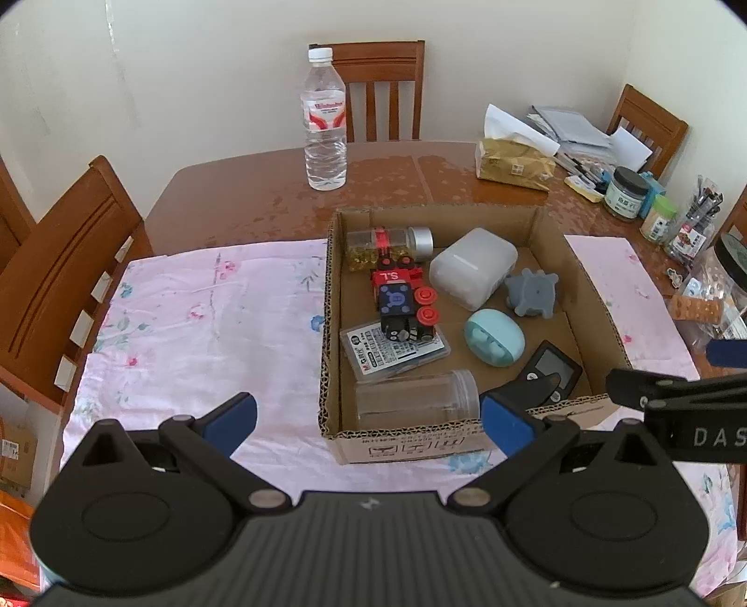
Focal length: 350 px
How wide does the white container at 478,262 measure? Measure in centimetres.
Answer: 6.3 cm
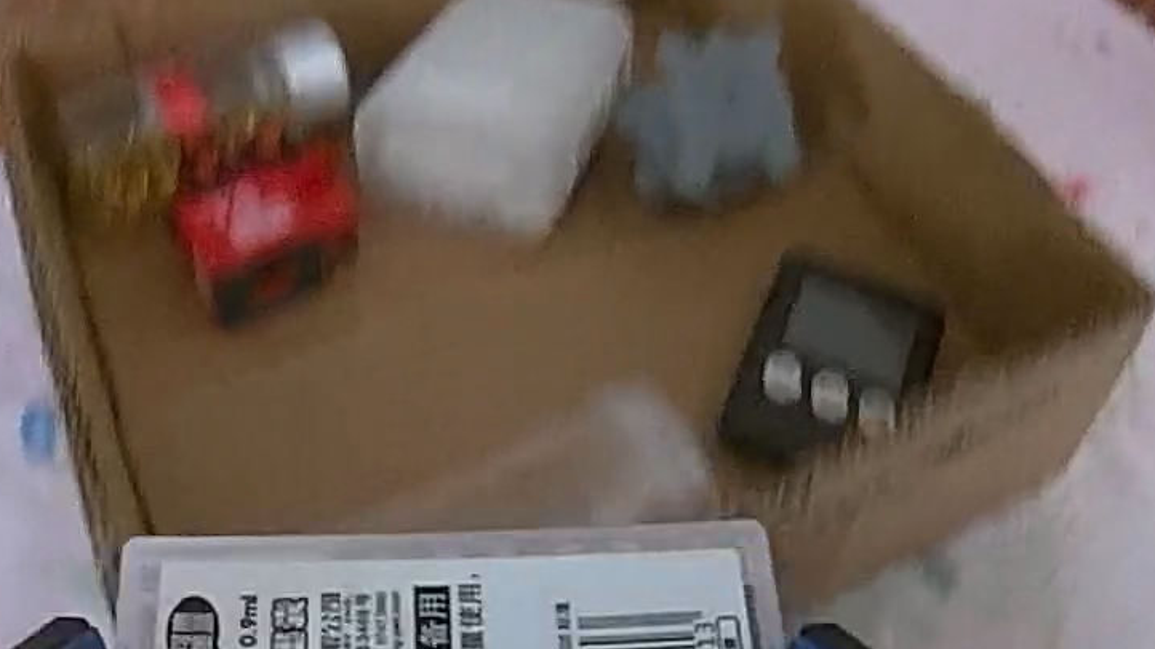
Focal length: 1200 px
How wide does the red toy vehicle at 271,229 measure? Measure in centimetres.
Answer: 5.3 cm
